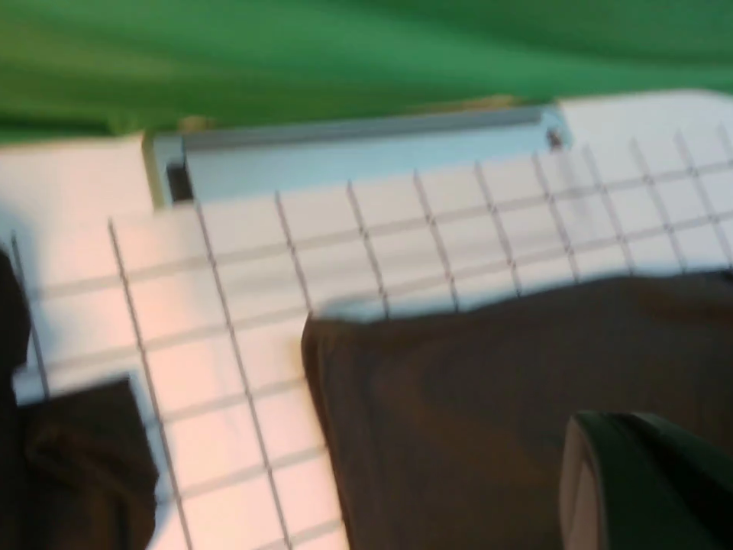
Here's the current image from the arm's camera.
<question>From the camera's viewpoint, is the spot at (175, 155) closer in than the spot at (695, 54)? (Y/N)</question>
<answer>Y</answer>
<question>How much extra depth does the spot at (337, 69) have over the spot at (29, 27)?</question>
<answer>8.8cm</answer>
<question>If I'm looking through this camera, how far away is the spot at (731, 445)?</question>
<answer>45.3cm</answer>
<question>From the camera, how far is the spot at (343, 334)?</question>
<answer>37.7cm</answer>
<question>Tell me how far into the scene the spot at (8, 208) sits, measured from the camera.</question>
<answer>33.9cm</answer>
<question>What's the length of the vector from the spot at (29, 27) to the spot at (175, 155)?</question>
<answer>10.1cm</answer>
